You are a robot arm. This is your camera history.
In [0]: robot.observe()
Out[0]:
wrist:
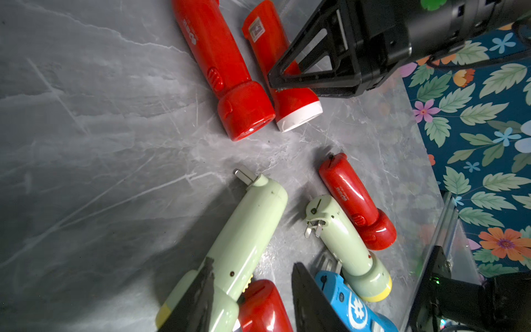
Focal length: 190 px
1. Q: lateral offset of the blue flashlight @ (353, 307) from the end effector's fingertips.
right: 4 inches
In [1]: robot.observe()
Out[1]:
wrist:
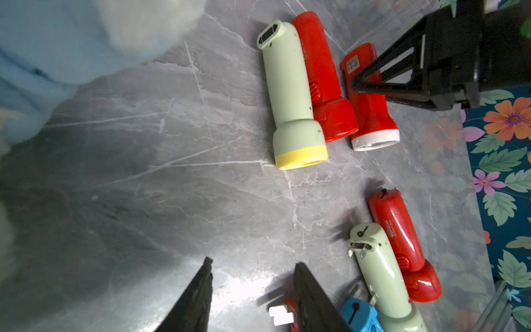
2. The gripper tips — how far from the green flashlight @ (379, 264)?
6 inches
